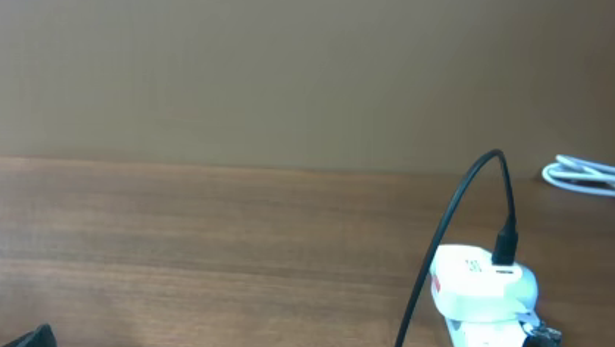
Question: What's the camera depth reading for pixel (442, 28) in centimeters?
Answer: Approx. 56.5 cm

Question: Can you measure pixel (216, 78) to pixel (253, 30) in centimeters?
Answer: Approx. 7.5 cm

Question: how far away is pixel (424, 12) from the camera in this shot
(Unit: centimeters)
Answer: Approx. 55.7 cm

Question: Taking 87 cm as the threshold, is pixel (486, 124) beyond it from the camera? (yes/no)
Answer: No

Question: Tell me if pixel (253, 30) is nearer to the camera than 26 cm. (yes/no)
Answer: No

